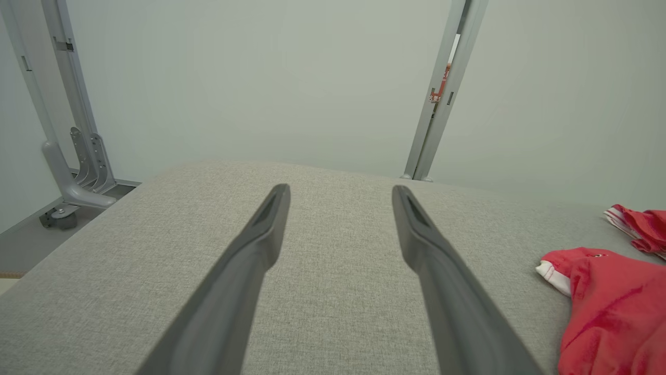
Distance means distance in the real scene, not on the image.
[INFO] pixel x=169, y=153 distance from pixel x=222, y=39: 39.4 centimeters
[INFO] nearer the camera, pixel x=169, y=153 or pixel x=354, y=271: pixel x=354, y=271
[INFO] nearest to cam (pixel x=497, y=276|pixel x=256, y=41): pixel x=497, y=276
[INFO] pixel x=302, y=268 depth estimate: 25.7 centimeters
